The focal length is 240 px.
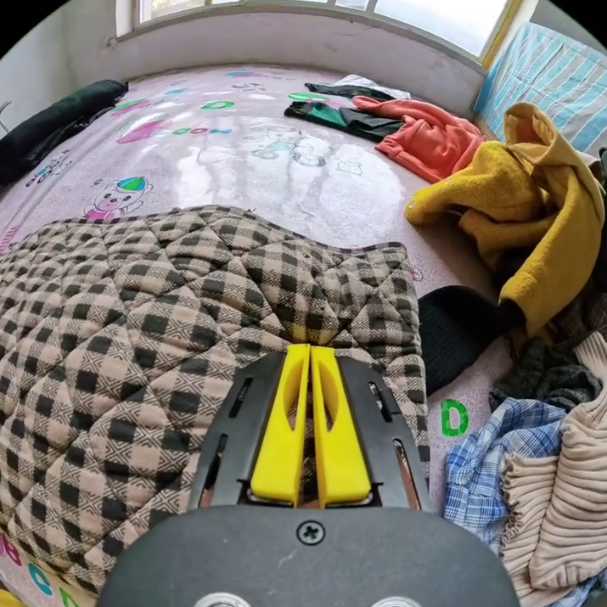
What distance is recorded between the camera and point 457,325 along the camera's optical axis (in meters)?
0.25

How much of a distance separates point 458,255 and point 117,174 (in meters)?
0.61

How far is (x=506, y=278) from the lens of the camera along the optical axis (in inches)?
10.74

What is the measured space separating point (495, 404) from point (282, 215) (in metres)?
0.35

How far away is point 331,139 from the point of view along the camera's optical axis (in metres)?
0.47

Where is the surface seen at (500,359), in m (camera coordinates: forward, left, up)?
(0.253, -0.268, -0.063)

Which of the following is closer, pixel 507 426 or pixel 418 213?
pixel 507 426

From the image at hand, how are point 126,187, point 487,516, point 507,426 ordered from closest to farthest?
point 487,516 → point 507,426 → point 126,187

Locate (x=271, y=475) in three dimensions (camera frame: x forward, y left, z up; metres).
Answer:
(0.054, 0.009, -0.046)

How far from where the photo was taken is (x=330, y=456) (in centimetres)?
6.0

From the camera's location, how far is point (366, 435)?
6.7cm

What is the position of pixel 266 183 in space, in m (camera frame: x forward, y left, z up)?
(0.343, 0.055, 0.183)

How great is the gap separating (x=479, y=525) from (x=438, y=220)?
0.40m

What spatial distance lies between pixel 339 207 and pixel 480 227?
20.2 cm

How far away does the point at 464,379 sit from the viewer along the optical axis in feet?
0.75

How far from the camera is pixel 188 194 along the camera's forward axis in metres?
0.31

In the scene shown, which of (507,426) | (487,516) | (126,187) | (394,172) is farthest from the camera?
(394,172)

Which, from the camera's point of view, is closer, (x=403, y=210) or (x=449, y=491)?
(x=449, y=491)

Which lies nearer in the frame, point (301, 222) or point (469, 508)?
point (469, 508)

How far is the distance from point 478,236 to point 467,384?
0.678 feet

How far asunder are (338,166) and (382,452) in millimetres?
454

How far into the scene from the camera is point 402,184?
1.362 ft

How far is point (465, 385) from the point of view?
0.23m
